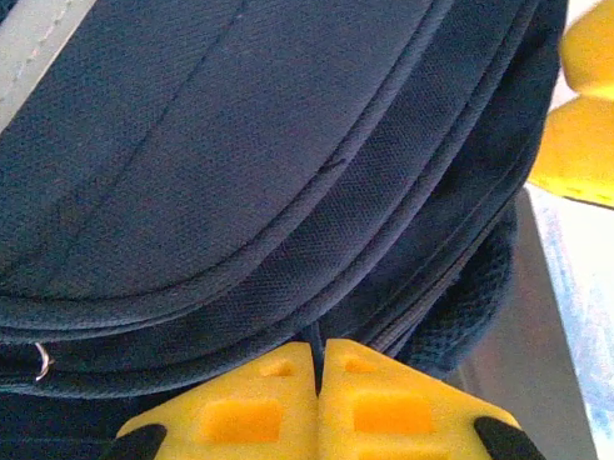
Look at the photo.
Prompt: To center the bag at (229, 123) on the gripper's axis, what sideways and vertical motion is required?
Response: In the gripper frame, pointing the fingers straight at the bag at (229, 123) calls for a shift of 1.7 cm left and 4.3 cm up.

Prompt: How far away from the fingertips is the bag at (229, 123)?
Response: The distance from the fingertips to the bag at (229, 123) is 4.9 cm.

